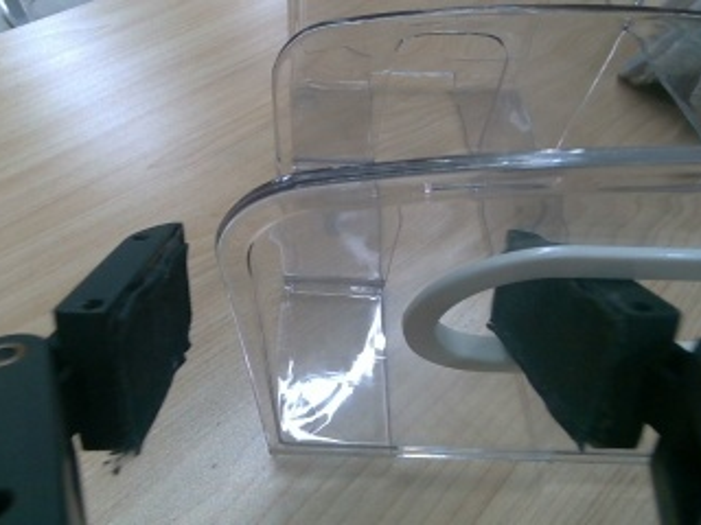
Length of the straight line joining pixel (53, 377) and pixel (408, 442)?
a. 23.4 centimetres b. 67.7 centimetres c. 13.7 centimetres d. 39.8 centimetres
Answer:
c
Please give distance of pixel (645, 316) from pixel (86, 427).
a. 3.0 centimetres b. 14.9 centimetres c. 5.1 centimetres d. 8.7 centimetres
Answer:
d
Tell me the distance from the camera to pixel (86, 427).
a. 3.7 centimetres b. 7.5 centimetres
Answer:
b
How much extra distance from the camera does pixel (1, 276) have compared with pixel (408, 442)?
a. 3.9 centimetres b. 1.1 centimetres c. 0.6 centimetres d. 2.1 centimetres
Answer:
a
How far away from the viewer does pixel (612, 397) sit?
a. 7.0 centimetres b. 13.5 centimetres
Answer:
a
Does the camera see pixel (73, 95) from a shorter distance than pixel (53, 377)?
a. Yes b. No
Answer:
b
